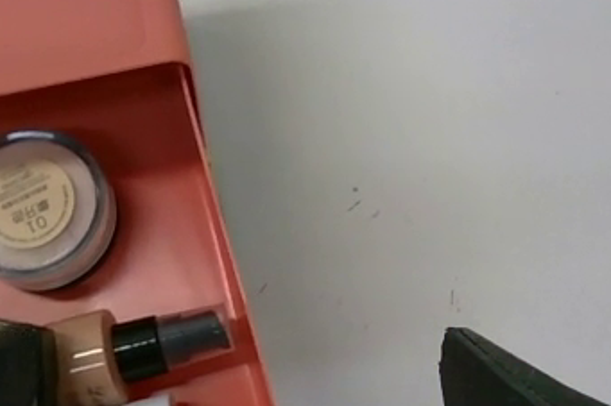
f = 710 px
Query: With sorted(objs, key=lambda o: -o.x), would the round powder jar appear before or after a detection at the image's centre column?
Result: After.
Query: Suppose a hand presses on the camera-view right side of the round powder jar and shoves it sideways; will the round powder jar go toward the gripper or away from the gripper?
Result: Away from the gripper.
